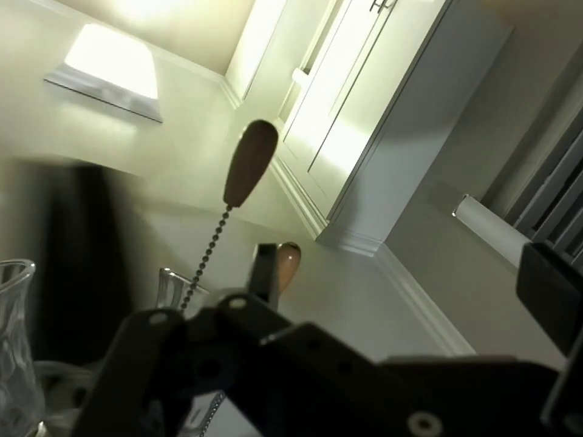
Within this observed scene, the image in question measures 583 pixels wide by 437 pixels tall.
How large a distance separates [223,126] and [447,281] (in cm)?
166.8

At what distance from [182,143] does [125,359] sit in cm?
212.1

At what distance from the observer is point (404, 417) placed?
0.229ft

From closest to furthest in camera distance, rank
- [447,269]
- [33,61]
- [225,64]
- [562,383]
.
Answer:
[562,383]
[447,269]
[33,61]
[225,64]

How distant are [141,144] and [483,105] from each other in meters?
1.387

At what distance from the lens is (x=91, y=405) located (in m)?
0.085

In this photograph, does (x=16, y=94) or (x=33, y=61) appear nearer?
(x=16, y=94)

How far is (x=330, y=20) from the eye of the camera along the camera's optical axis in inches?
126.01

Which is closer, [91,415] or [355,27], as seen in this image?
[91,415]

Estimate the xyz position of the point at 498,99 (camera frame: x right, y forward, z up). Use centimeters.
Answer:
(78.6, 165.0, 45.2)

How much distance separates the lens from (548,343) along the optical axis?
1243 millimetres

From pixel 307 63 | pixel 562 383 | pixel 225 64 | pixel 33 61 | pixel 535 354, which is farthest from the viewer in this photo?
pixel 225 64

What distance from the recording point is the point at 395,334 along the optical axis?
1.439 meters

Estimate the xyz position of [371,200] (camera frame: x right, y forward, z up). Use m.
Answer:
(0.337, 1.854, 0.075)

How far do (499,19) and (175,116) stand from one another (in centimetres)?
164.3

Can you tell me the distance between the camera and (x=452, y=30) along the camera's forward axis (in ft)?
5.328

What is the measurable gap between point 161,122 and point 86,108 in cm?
36.9

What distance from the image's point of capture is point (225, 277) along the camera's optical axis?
4.225 ft

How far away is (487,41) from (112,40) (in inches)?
95.26

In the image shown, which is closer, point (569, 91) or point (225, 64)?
point (569, 91)

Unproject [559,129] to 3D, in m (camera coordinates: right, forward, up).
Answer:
(0.891, 1.434, 0.297)

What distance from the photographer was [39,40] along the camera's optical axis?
97.80 inches

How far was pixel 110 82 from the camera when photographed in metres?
2.191
